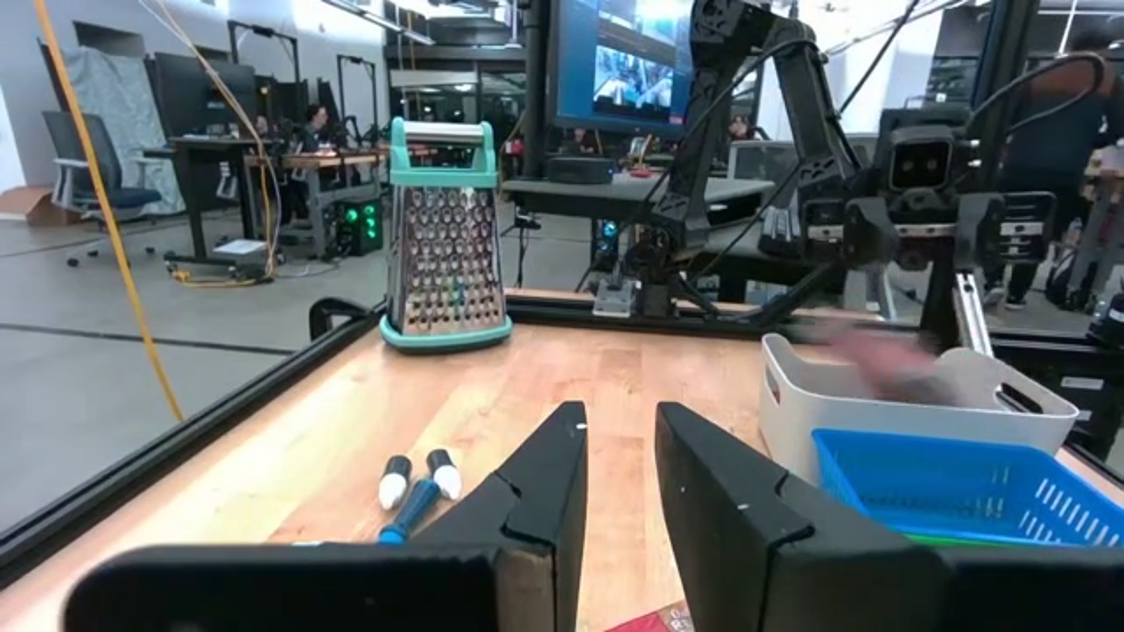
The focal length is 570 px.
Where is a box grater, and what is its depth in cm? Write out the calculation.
Position in the image: (446, 313)
Opposite edges: (445, 351), (456, 124)
Apparent size = sqrt((456 - 445)^2 + (351 - 124)^2) = 227 px
Actual size: about 25.4 cm
Distance = focal length * actual size / apparent size = 570 * 25.4 / 227 = 63.8 cm
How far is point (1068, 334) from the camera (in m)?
0.75
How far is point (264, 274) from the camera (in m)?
4.03
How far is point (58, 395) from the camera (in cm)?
225.6
